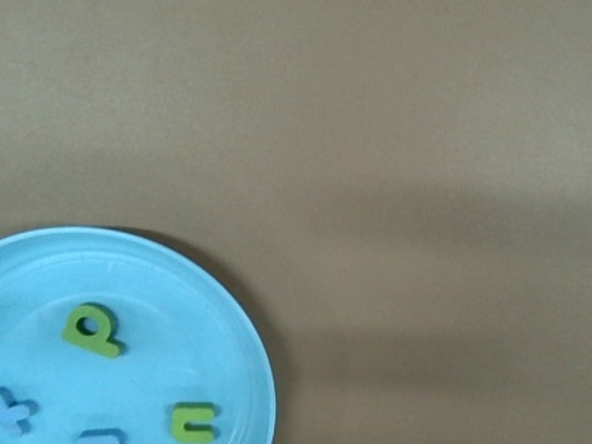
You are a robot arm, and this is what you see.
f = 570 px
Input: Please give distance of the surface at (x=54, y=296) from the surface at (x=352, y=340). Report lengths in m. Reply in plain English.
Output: In the real scene, the surface at (x=54, y=296) and the surface at (x=352, y=340) are separated by 0.169 m, point to point.
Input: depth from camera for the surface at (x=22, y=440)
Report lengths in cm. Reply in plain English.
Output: The depth of the surface at (x=22, y=440) is 33.4 cm.
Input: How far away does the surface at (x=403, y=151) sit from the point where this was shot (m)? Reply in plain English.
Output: In camera coordinates, the surface at (x=403, y=151) has a depth of 0.322 m.
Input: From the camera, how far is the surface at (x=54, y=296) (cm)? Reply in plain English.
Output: In this image, the depth of the surface at (x=54, y=296) is roughly 32.4 cm.
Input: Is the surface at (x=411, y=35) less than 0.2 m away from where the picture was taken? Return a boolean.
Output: false
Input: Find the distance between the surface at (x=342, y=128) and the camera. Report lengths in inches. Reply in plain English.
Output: The distance between the lens and the surface at (x=342, y=128) is 12.6 in.
